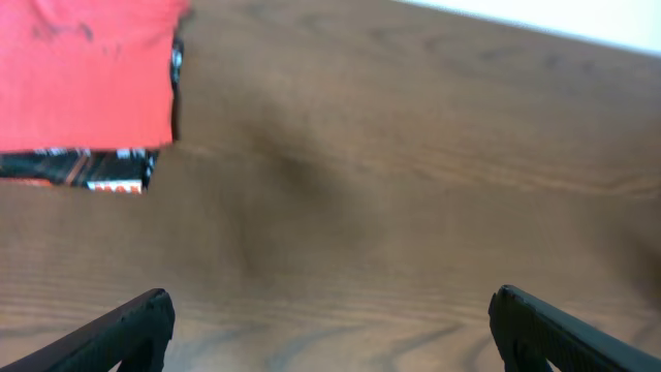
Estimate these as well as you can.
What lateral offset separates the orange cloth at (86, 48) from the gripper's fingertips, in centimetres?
Roughly 25.4 centimetres to the left for the orange cloth at (86, 48).
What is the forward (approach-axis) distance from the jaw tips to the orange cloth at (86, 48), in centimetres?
29.7 centimetres or so.
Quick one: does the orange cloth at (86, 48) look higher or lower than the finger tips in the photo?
The orange cloth at (86, 48) is higher in the photo.
